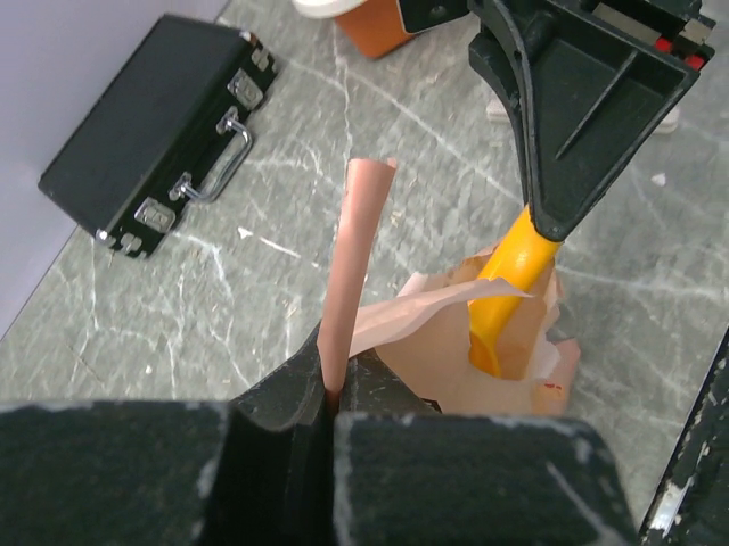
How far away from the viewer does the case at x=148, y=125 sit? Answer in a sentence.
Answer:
In camera coordinates, the case at x=148, y=125 has a depth of 525 millimeters.
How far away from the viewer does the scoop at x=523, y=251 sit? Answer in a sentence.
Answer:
In camera coordinates, the scoop at x=523, y=251 has a depth of 200 millimeters.
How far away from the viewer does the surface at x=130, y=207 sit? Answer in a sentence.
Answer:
In camera coordinates, the surface at x=130, y=207 has a depth of 491 millimeters.
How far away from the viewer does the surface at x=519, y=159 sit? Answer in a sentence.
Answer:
In camera coordinates, the surface at x=519, y=159 has a depth of 226 millimeters.
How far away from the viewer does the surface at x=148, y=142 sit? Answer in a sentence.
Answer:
In camera coordinates, the surface at x=148, y=142 has a depth of 513 millimeters.
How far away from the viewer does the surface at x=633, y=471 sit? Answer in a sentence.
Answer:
In camera coordinates, the surface at x=633, y=471 has a depth of 277 millimeters.
